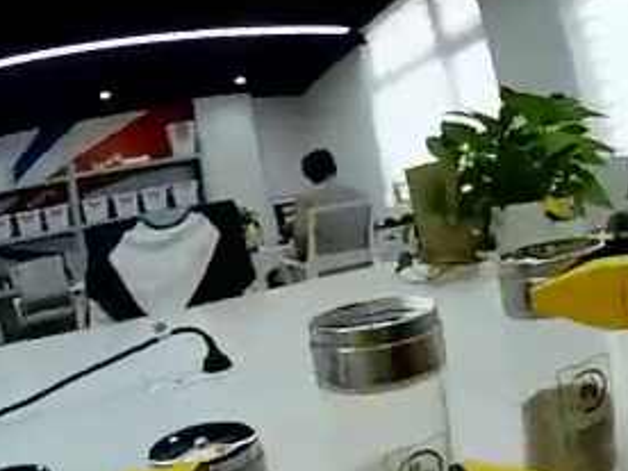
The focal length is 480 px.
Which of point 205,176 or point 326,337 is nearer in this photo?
point 326,337

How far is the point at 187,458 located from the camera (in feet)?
0.493

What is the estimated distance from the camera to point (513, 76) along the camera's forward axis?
2.729 meters

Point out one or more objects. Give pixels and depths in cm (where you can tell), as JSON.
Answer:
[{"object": "black cable", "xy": [83, 369]}, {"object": "potted plant", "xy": [519, 160], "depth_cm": 82.0}]

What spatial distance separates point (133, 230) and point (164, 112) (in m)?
4.447

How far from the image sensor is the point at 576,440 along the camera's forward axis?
18.5 cm

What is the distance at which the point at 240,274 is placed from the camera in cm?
121.2

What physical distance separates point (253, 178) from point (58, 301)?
252.3 centimetres

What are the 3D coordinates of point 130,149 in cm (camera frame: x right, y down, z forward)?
(-209.0, -99.7, 511.7)

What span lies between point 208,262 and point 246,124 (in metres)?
4.450

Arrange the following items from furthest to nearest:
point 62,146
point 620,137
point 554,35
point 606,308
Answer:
point 62,146
point 554,35
point 620,137
point 606,308

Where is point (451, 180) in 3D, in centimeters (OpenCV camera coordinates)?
(30.0, -12.1, 100.9)

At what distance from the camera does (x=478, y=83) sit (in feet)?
10.064

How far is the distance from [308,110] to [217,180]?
149.3cm

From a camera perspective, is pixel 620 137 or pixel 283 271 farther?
pixel 283 271

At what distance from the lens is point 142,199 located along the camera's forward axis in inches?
192.74

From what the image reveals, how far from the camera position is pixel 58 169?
190.56 inches

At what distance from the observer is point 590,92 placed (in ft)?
7.343
